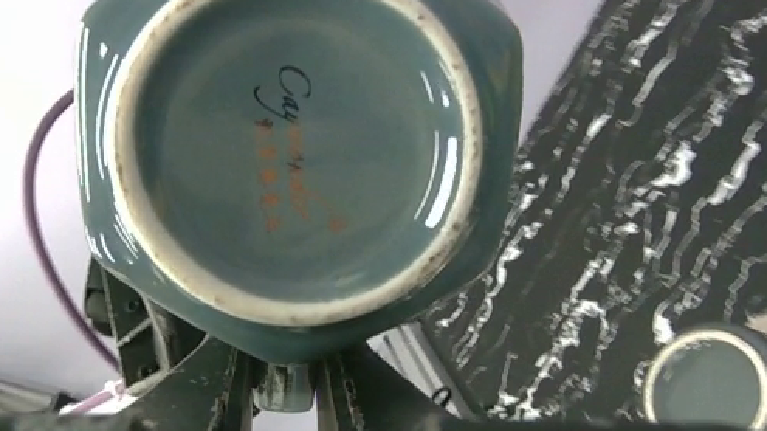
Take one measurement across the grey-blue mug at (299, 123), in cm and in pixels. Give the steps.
Actual size ≈ 5.6 cm
Edges: (78, 123), (518, 123)
Size in the image = 518 − 78 = 440 px
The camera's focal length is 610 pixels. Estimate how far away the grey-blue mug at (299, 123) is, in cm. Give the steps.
Depth = focal length × actual size ÷ size in the image = 610 × 5.6 ÷ 440 = 7.8 cm
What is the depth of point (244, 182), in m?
0.080
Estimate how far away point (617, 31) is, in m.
0.636
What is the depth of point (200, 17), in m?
0.071
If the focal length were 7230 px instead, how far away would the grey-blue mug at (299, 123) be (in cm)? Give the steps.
Depth = focal length × actual size ÷ size in the image = 7230 × 5.6 ÷ 440 = 92.0 cm
